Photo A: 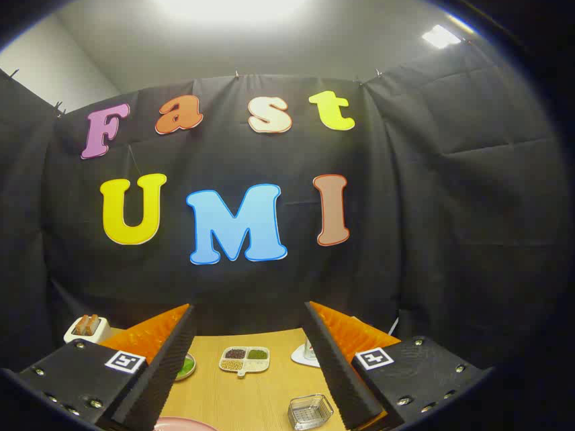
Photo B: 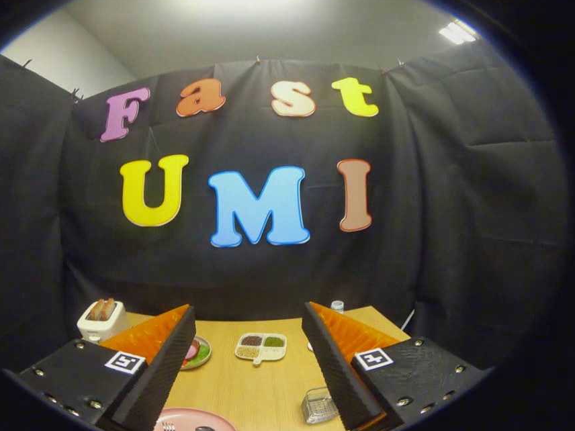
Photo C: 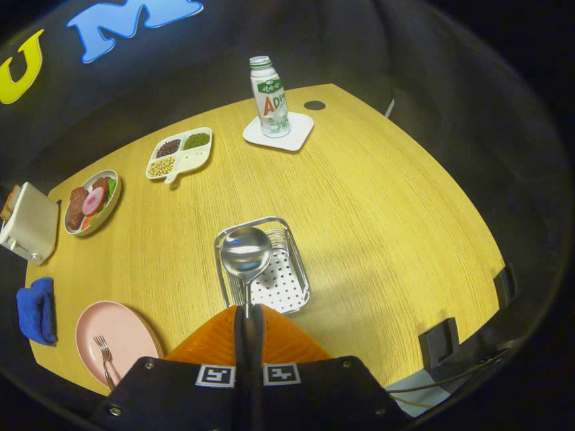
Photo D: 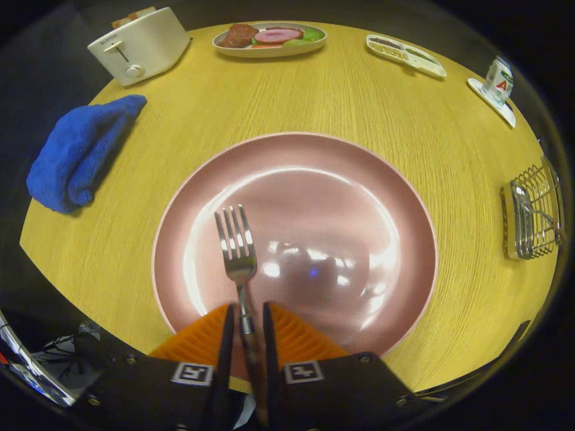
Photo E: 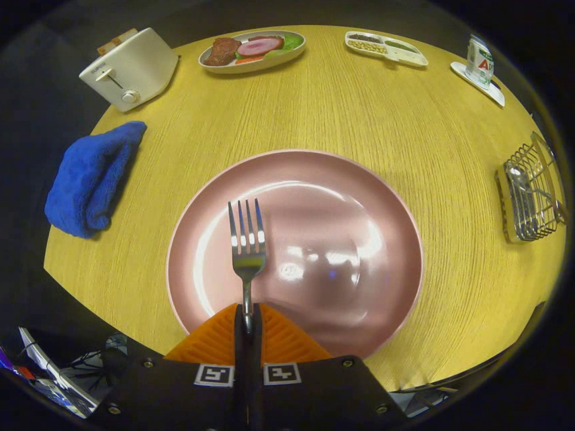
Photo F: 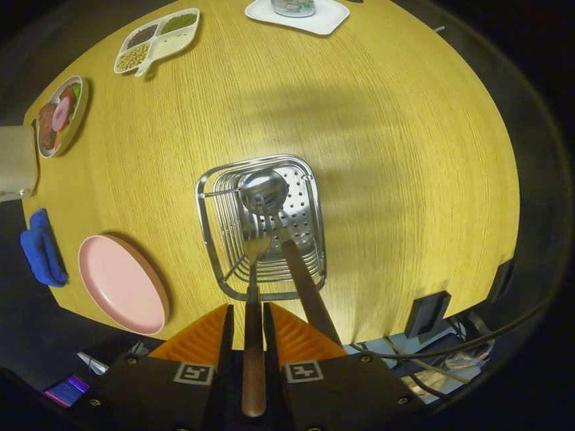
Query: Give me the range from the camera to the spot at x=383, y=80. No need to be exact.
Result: 19 cm
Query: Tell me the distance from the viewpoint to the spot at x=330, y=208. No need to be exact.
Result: 23 cm
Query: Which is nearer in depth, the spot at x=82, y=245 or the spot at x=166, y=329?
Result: The spot at x=82, y=245
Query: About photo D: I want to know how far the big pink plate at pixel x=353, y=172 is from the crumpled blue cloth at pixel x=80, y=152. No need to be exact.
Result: 27 cm
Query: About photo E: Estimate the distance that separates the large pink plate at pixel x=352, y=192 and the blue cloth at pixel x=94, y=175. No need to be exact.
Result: 28 cm
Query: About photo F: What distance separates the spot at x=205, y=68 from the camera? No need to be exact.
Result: 21 cm
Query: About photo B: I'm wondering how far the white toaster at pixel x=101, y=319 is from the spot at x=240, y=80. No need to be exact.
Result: 110 cm
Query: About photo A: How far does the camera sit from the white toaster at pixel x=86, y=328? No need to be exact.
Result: 33 cm
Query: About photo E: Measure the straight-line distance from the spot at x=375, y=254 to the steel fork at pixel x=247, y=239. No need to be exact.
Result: 10 cm
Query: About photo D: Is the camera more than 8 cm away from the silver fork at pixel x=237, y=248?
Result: Yes
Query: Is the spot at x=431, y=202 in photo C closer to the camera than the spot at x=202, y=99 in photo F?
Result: No
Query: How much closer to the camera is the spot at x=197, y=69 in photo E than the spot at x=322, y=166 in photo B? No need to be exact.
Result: 47 cm
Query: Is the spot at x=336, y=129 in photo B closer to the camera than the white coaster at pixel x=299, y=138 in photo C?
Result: No
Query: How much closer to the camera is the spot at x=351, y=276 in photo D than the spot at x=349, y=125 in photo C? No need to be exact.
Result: 29 cm
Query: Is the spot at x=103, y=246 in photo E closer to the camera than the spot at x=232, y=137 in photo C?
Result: Yes
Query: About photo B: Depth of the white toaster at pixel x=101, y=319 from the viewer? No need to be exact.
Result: 37 cm
